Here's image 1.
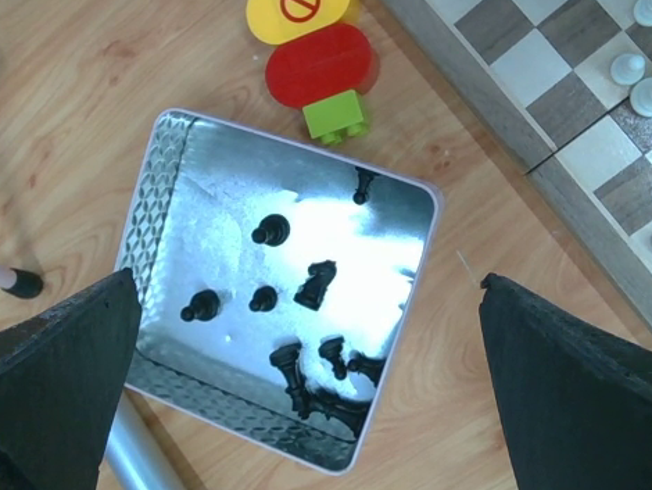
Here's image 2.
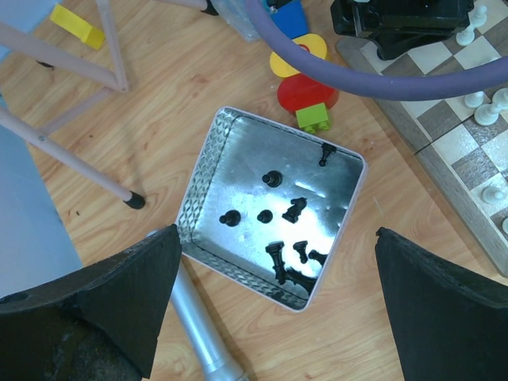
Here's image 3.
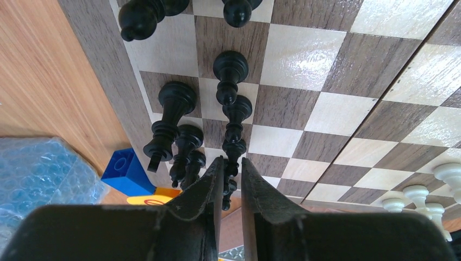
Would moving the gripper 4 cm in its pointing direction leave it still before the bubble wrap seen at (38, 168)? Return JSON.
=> {"result": false}
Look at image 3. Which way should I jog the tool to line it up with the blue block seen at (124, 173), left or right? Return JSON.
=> {"result": "left"}
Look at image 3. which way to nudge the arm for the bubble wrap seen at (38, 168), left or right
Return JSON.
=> {"result": "left"}
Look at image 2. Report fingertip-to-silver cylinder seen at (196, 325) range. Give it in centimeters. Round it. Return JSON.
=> {"result_cm": 30}
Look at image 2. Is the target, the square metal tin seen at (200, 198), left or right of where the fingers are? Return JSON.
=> {"result": "left"}
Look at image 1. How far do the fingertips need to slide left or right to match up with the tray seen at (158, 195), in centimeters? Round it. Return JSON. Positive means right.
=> {"right_cm": -10}
